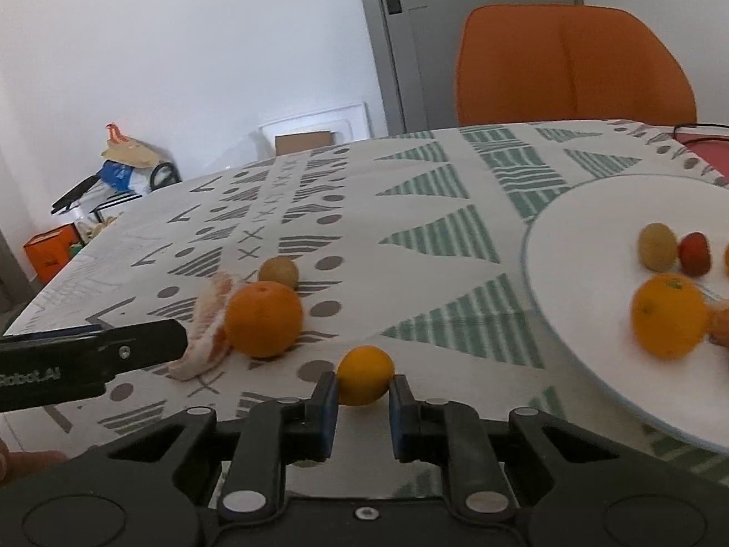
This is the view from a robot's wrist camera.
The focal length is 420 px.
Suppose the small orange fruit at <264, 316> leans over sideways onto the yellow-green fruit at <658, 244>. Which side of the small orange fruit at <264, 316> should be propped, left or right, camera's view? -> Right
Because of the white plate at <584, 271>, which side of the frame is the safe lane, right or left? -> Left
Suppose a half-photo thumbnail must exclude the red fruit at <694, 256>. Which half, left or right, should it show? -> Left
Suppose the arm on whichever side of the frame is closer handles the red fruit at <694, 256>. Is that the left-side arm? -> No
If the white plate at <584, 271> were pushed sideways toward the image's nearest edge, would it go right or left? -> Right
